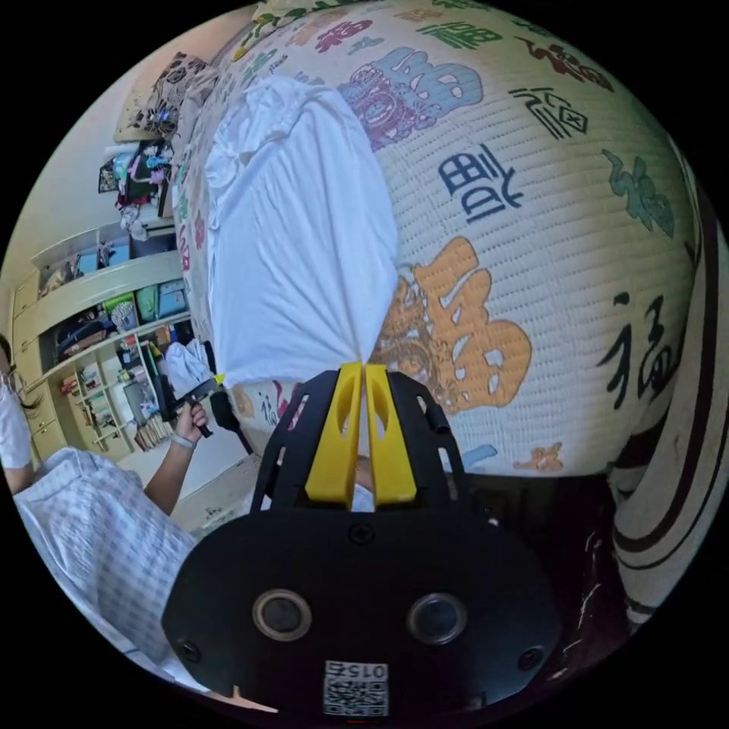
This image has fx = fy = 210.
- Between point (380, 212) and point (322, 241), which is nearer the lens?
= point (380, 212)
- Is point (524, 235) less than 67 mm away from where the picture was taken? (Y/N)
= N
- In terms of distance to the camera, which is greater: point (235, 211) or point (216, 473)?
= point (216, 473)
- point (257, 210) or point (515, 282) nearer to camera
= point (515, 282)
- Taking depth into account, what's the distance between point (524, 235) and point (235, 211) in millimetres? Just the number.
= 469
